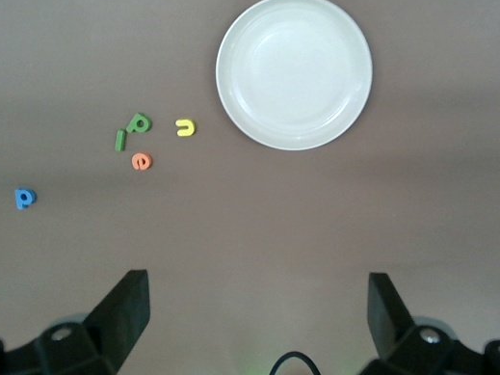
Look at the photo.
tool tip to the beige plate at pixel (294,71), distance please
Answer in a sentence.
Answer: The straight-line distance between the gripper tips and the beige plate at pixel (294,71) is 14.5 in.
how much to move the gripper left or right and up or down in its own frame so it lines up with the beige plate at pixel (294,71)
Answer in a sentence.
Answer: The in-plane displacement from the gripper axis to the beige plate at pixel (294,71) amounts to 1.0 in to the right and 4.6 in up.
